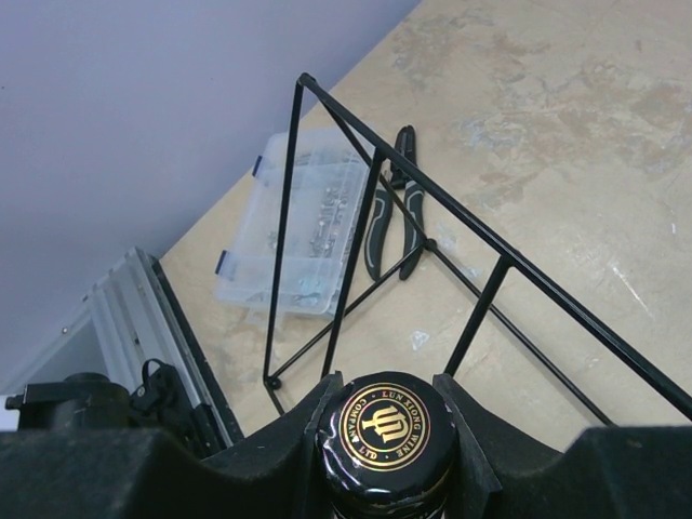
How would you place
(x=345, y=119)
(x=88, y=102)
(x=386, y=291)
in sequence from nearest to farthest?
(x=345, y=119)
(x=386, y=291)
(x=88, y=102)

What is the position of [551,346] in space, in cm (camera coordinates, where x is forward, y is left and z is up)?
(33.5, -15.4, -6.5)

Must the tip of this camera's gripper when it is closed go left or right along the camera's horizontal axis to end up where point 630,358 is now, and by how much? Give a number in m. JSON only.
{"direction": "right", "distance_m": 0.070}

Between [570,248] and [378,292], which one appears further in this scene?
[378,292]

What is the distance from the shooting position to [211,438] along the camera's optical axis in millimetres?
453

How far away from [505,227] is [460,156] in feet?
0.320

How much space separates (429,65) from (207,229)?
0.333 m

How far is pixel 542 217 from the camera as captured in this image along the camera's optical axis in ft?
1.258

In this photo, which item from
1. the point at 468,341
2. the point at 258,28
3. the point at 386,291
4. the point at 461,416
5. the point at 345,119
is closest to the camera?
the point at 461,416

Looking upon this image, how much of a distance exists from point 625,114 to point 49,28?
0.532 meters

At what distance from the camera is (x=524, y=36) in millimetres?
481

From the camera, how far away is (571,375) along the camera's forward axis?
12.61 inches

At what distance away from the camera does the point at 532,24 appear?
483mm

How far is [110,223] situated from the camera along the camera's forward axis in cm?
60.8

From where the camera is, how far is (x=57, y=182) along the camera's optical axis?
55.1cm

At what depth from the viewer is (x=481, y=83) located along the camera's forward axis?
18.97 inches

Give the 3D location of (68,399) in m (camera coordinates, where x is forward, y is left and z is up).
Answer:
(0.363, 0.202, -0.103)

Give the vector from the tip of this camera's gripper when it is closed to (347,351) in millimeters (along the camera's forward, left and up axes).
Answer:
(279, 11, -45)

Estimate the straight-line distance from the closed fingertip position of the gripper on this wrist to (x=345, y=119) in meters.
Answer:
0.140

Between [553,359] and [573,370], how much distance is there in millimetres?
16

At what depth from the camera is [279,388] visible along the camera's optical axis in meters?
0.443

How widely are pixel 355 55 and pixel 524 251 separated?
0.389 meters

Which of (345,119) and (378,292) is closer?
(345,119)

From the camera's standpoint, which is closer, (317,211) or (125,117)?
(317,211)

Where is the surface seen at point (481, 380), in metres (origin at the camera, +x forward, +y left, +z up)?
(0.351, -0.105, -0.093)

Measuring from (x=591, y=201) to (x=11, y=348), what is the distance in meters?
0.706

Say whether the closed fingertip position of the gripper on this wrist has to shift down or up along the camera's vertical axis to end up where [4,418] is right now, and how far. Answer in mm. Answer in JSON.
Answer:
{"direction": "down", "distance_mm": 71}
